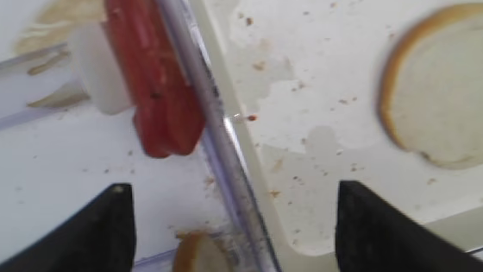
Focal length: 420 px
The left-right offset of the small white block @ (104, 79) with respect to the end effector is 2.2 in to the left.
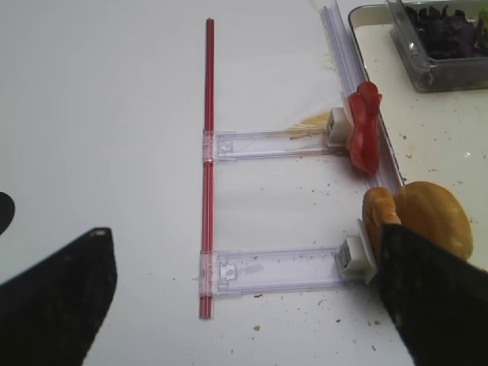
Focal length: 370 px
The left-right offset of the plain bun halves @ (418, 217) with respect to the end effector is 5.0 in to the right.
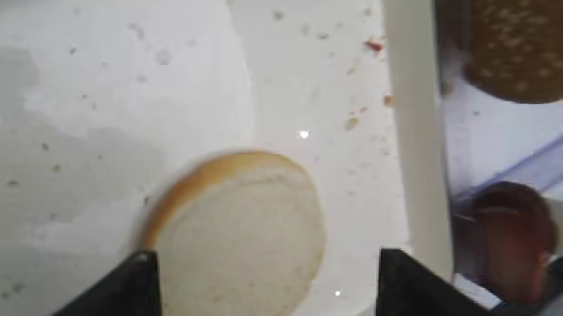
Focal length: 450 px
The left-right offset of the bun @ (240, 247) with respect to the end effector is 0.5 in to the left.
